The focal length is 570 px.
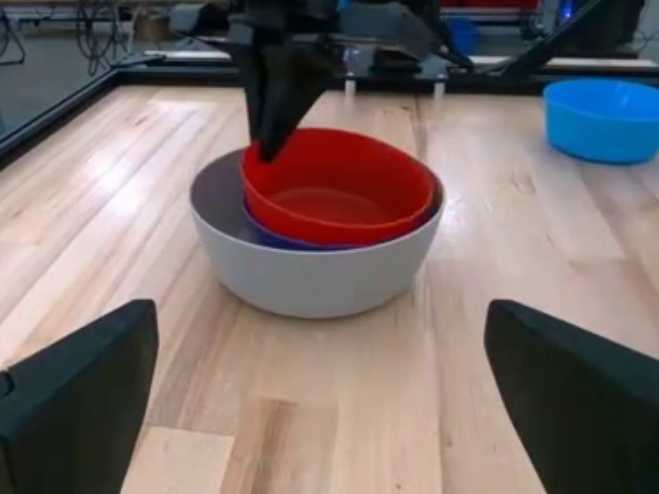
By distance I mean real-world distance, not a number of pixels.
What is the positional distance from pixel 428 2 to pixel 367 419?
515mm

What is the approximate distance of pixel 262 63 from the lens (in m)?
0.35

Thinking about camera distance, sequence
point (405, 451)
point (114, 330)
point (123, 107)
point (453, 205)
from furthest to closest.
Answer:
point (123, 107), point (453, 205), point (405, 451), point (114, 330)

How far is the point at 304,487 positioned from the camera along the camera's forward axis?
0.25 metres

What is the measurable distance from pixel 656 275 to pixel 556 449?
353mm

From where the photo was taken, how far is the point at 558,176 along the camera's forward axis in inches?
20.60

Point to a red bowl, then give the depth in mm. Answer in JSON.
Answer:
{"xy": [342, 190], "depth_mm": 397}

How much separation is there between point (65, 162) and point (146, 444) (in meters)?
0.35

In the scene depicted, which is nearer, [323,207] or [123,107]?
[323,207]

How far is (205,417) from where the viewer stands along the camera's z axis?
276 millimetres

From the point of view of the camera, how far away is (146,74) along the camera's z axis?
0.73 meters

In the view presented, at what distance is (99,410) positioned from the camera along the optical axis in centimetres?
7.7

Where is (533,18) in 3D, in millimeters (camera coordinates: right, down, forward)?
(1257, -1421, 3599)

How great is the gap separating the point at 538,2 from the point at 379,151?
3.76 m

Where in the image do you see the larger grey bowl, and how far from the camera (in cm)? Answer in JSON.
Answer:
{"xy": [312, 282], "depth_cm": 31.2}

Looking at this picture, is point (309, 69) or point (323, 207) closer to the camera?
point (309, 69)

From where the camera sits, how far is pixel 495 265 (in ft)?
1.31

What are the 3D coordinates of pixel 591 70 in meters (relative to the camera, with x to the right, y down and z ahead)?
(0.335, -0.227, 0.756)

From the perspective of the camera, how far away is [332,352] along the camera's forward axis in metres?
0.32
